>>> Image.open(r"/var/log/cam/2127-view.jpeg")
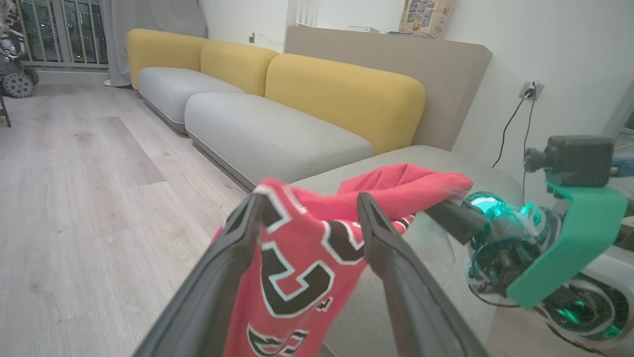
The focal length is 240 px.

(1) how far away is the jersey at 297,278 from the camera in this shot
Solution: 0.130 meters.
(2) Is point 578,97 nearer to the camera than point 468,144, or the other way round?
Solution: Point 578,97.
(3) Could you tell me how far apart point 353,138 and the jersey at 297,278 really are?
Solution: 1.117 meters.
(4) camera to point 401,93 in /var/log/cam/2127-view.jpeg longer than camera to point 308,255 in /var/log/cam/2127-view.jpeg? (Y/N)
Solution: Y.
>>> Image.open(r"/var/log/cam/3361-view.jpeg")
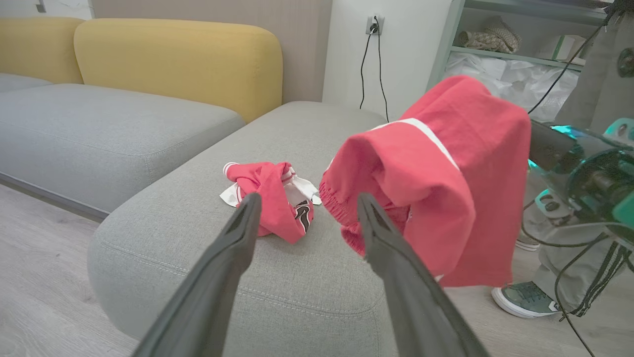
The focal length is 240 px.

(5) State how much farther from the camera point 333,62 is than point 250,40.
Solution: 0.392 meters.
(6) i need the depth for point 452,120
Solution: 0.145 meters.
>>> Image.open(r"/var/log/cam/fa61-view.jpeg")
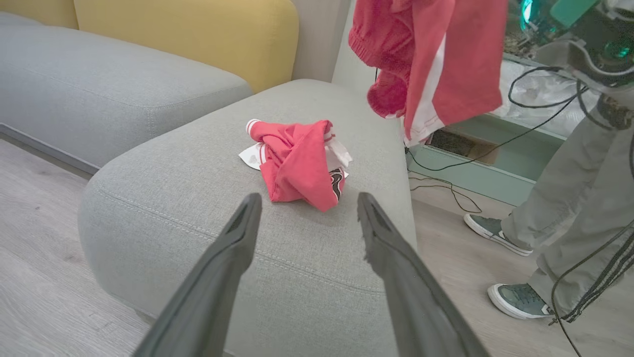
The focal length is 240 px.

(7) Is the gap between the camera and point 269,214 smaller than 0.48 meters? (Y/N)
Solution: Y.
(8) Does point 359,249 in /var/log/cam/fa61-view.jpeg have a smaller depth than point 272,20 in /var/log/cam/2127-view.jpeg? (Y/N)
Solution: Y.
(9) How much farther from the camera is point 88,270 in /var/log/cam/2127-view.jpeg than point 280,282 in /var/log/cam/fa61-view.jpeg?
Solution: 0.395 meters.
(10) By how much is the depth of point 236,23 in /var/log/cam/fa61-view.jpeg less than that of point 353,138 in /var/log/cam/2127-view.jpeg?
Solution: 0.227 meters.
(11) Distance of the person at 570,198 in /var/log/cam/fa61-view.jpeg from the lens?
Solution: 0.710 meters.
